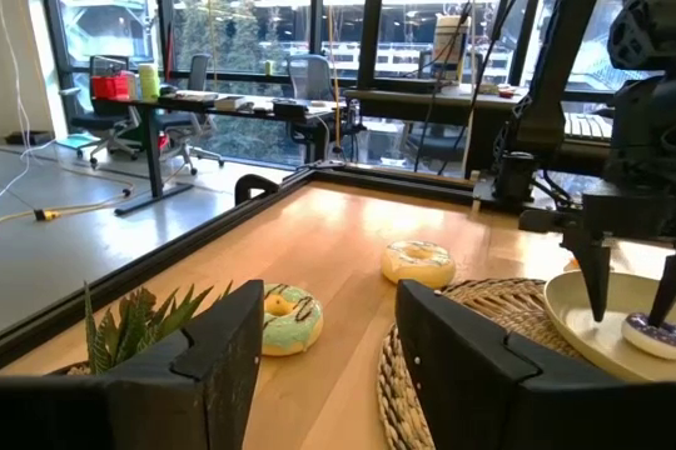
Is the fingertip distance to the donut seen at 656,334 shorter than 30 cm? Return JSON.
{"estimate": false}
